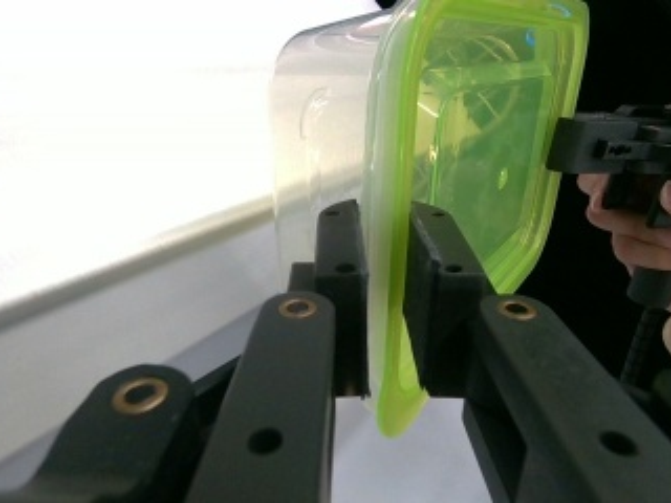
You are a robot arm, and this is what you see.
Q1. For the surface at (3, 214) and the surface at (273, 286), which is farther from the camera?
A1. surface at (273, 286)

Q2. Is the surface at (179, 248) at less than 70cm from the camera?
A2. yep

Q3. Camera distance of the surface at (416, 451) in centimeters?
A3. 40.9

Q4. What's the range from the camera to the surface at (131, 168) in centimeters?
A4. 38.1

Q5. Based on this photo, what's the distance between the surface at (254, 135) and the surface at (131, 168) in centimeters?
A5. 14.7

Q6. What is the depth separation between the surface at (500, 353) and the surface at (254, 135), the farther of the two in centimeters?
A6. 42.3

